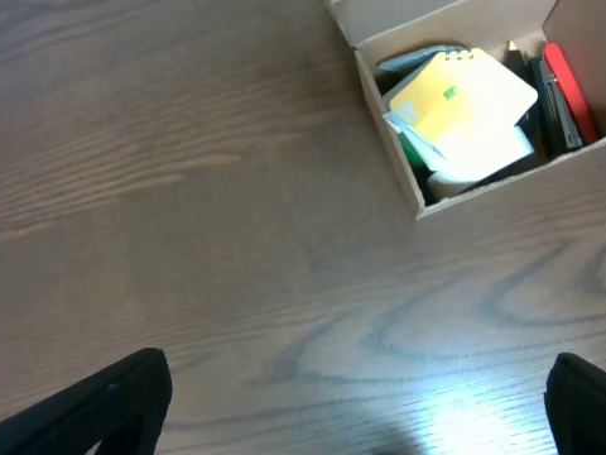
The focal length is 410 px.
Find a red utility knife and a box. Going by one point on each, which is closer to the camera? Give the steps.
Red utility knife: pixel (552, 52), depth ≈ 37.5 cm
Box: pixel (390, 27), depth ≈ 31.5 cm
Depths: 31.5 < 37.5
Closer: box
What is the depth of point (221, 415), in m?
0.403
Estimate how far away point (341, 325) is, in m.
0.398
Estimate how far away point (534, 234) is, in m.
0.386
